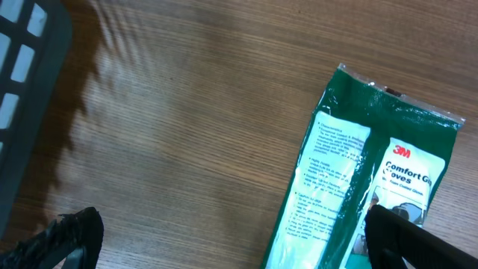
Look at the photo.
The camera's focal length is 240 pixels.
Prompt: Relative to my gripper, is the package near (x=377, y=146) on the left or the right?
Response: right

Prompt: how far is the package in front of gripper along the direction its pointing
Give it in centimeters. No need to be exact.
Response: 12cm

